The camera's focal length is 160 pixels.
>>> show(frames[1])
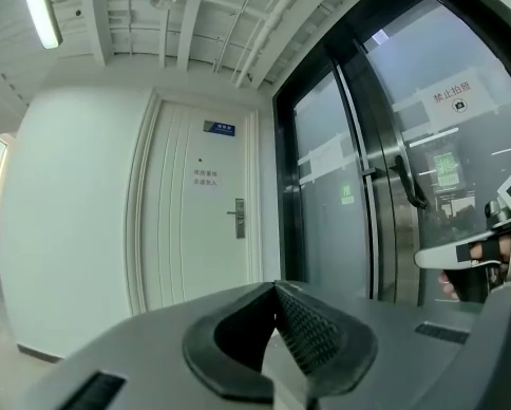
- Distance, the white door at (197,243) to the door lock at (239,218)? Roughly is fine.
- Going straight from the white door at (197,243) to the door lock at (239,218) covers 0.4 metres.
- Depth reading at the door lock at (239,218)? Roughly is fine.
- The distance between the lens and the door lock at (239,218) is 1.3 metres.
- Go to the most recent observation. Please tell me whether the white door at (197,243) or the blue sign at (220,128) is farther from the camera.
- Looking at the white door at (197,243) and the blue sign at (220,128), the one further back is the blue sign.
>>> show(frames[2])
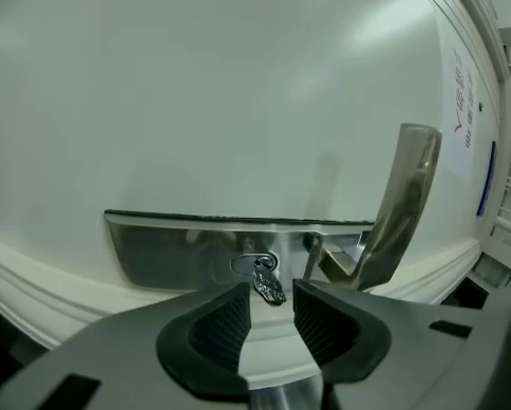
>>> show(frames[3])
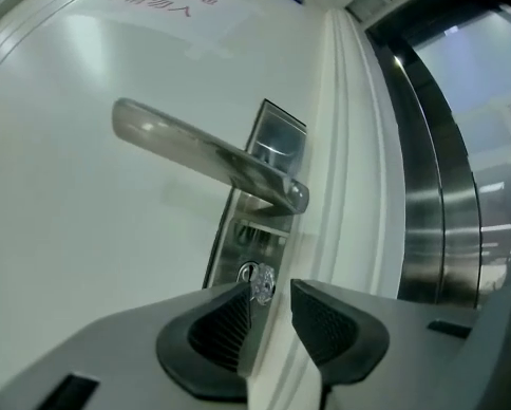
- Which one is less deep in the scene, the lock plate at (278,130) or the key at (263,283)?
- In the comparison between the lock plate at (278,130) and the key at (263,283), the closer to the camera is the key.
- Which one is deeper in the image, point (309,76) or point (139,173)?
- Comparing point (309,76) and point (139,173), the more distant object is point (309,76).
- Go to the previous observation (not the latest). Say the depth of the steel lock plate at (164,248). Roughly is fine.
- The steel lock plate at (164,248) appears at a camera distance of 0.1 metres.
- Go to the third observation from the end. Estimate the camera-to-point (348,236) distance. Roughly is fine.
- Point (348,236) has a depth from the camera of 0.9 metres.
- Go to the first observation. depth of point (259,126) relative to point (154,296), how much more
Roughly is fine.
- Depth-wise, point (259,126) exceeds point (154,296) by 0.5 metres.
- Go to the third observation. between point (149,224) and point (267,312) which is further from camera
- In terms of distance to the camera, between point (149,224) and point (267,312) the larger belongs to point (267,312).
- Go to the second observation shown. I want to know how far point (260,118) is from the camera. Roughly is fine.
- The camera sees point (260,118) at a depth of 0.1 metres.
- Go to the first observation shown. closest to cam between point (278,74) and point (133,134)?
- Of point (278,74) and point (133,134), the camera is closer to point (133,134).
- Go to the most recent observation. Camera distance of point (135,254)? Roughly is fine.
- The camera is separated from point (135,254) by 0.1 metres.
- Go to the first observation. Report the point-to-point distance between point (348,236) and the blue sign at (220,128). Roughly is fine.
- The actual distance between point (348,236) and the blue sign at (220,128) is close to 1.4 metres.
